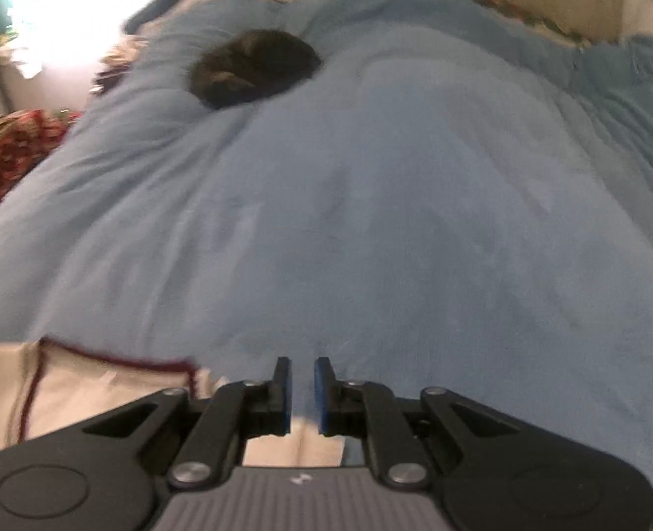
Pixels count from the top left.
1. From this vantage point, how far off is the spot at (540,134)?
417mm.
2. From this vantage point, how far off is the spot at (28,384)?
221mm.
3. From this vantage point, how far off is the spot at (250,288)?
248mm.
4. From this vantage point, how far off is the spot at (198,145)?
485mm.
5. From this vantage point, how far off is the spot at (445,59)?
651mm.
6. From this vantage point, how far off is the spot at (25,295)?
292mm.
7. Find the distance between the spot at (28,384) and the spot at (156,103).
586mm.
